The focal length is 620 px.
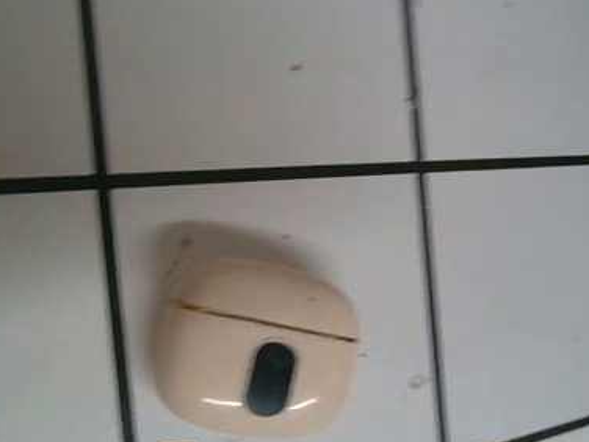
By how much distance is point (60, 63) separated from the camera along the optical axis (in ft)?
0.533

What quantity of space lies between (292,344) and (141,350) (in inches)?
1.62

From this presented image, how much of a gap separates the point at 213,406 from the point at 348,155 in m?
0.086

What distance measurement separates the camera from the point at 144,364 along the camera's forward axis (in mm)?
166

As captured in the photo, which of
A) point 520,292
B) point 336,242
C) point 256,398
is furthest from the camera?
point 520,292

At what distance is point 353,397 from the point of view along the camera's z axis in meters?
0.190

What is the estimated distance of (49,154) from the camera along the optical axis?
0.526ft

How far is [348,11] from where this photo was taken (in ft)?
0.643

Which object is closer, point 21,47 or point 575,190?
point 21,47

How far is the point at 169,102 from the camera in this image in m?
0.173

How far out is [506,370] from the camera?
0.702 feet

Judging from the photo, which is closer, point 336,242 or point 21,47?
point 21,47

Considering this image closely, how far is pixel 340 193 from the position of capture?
0.192 m

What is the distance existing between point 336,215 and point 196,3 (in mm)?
72

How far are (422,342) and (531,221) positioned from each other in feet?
0.207

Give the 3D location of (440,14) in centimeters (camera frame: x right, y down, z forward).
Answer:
(5.0, -7.0, 21.0)

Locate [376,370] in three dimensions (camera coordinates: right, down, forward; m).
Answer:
(0.026, 0.048, 0.194)

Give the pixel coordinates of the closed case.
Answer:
(257, 348)
